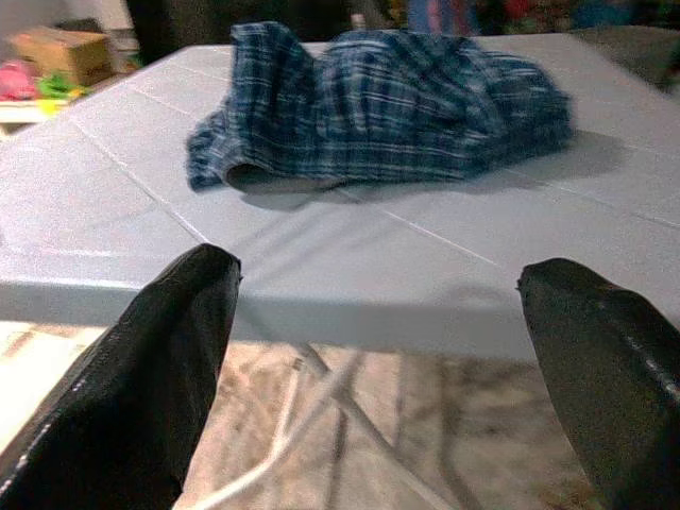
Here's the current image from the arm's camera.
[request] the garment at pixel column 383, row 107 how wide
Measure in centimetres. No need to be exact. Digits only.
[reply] 11
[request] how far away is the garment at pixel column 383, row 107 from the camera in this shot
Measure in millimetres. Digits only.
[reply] 291
